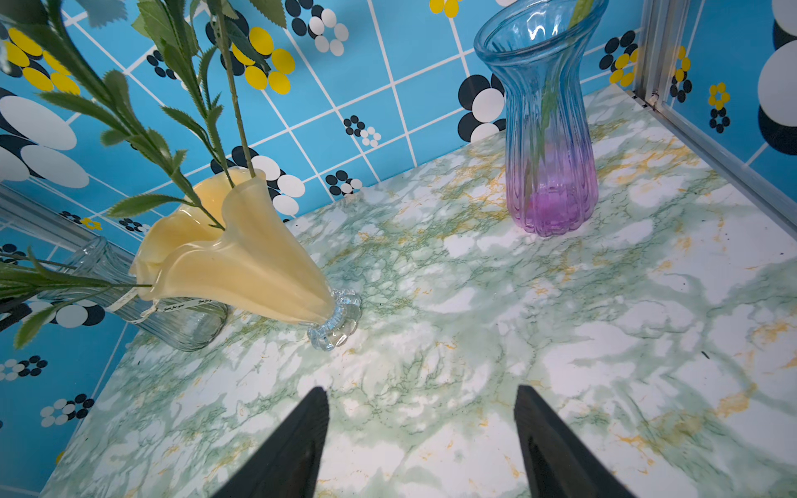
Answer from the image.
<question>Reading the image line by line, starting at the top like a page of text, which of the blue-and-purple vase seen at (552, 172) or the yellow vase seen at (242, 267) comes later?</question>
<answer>the yellow vase</answer>
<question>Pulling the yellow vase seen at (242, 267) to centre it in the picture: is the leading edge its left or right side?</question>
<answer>right</answer>
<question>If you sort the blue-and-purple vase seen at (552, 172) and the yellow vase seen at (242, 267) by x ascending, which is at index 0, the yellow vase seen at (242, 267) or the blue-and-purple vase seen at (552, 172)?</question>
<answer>the yellow vase</answer>
